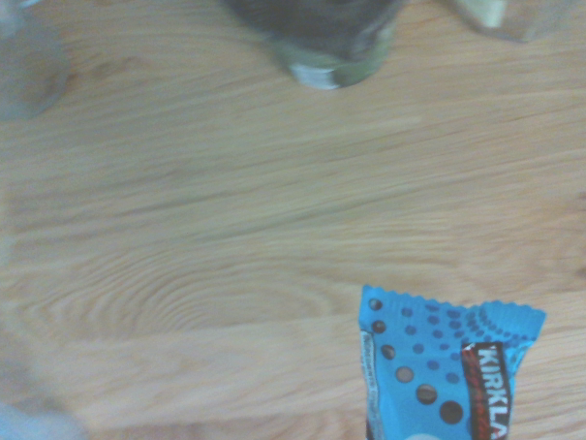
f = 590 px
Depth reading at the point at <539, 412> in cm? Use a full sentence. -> In camera coordinates, the point at <539, 412> has a depth of 30.5 cm.
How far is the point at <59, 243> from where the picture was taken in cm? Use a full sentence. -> From the viewpoint of this photo, the point at <59, 243> is 33.6 cm away.
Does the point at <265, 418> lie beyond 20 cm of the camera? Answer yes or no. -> Yes
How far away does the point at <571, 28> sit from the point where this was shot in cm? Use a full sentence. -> Relative to the camera, the point at <571, 28> sits at a depth of 31.8 cm.
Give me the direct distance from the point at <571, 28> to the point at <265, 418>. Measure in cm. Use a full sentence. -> The actual distance between the point at <571, 28> and the point at <265, 418> is close to 26.6 cm.
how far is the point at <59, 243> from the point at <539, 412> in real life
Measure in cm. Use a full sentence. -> From the point at <539, 412> to the point at <59, 243> it is 27.4 cm.
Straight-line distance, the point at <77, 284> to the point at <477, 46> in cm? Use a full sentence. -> A string stretched from the point at <77, 284> to the point at <477, 46> would measure 25.8 cm.
